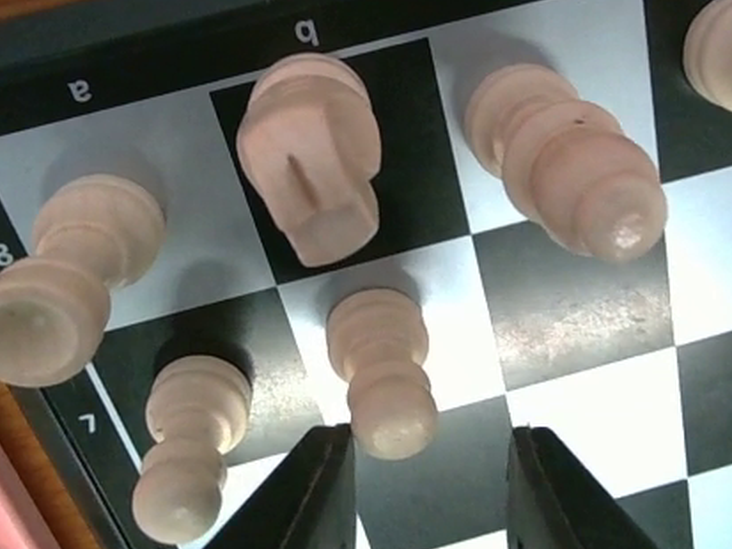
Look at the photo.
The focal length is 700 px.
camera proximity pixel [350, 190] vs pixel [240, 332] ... Pixel [350, 190]
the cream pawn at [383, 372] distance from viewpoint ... 0.096 m
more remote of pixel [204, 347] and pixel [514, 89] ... Pixel [204, 347]
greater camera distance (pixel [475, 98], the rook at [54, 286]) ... Pixel [475, 98]
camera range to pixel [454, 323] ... 0.116 m
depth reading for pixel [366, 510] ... 0.132 m
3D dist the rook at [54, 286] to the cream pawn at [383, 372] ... 0.042 m
